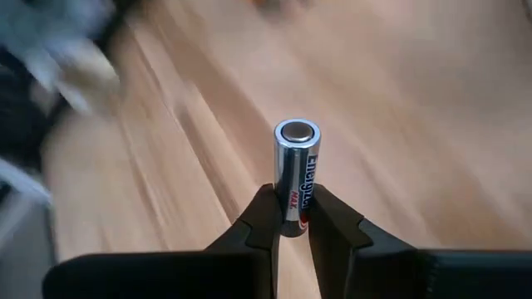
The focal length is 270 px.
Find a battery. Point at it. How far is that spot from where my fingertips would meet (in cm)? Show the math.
Where the fingertips would meet: at (297, 196), depth ≈ 10.9 cm
Battery: at (296, 133), depth ≈ 8.2 cm
Forward = object depth - fingertip depth = 8.2 - 10.9 = -2.7 cm
Right of the fingertips ≈ -0.3 cm
Down from the fingertips ≈ -2.4 cm
Total distance = √(forward² + right² + down²) = √((-2.7)² + (-0.3)² + (-2.4)²) = 3.6 cm
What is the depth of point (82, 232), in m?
0.391
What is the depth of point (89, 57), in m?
0.402
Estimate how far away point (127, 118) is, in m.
0.385
